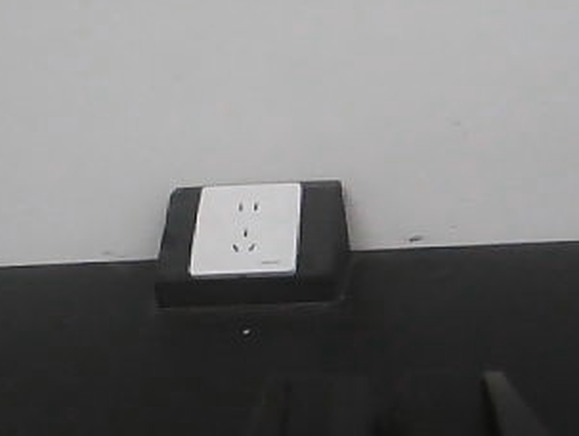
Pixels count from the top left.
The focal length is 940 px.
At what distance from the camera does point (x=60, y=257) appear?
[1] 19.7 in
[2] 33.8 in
2
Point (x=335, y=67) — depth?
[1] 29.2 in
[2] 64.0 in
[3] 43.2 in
1
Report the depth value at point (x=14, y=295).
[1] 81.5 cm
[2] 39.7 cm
1
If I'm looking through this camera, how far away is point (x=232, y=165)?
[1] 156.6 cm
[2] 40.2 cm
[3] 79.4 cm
3
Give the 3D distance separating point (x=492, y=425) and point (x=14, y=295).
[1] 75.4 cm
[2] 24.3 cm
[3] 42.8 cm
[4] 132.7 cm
1
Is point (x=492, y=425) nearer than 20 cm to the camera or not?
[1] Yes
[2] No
1
